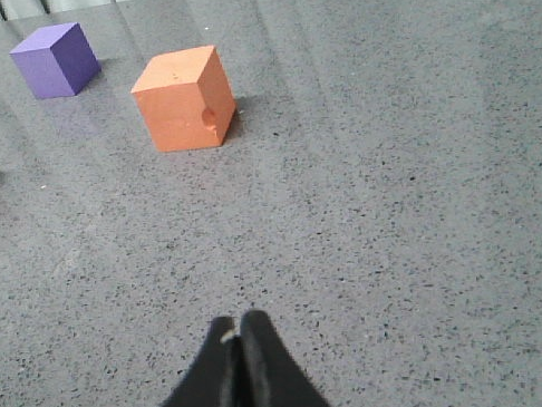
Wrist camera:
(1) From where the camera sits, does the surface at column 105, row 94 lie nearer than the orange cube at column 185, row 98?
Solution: No
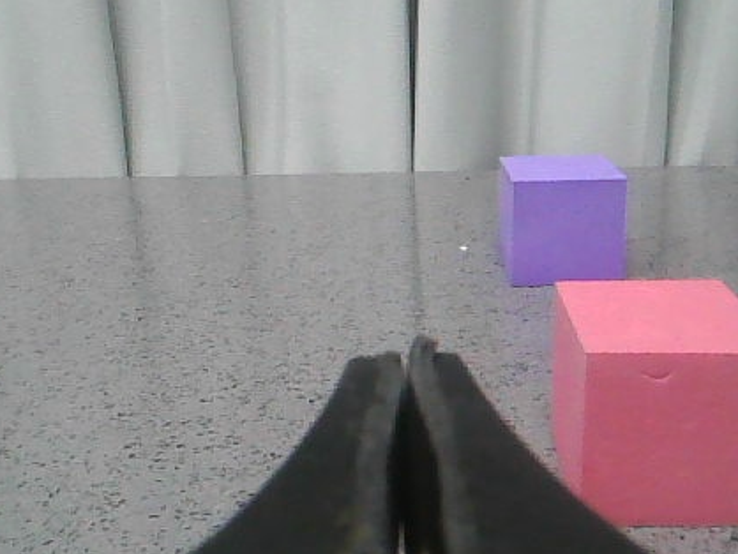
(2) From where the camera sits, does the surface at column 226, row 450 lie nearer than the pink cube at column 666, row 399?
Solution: No
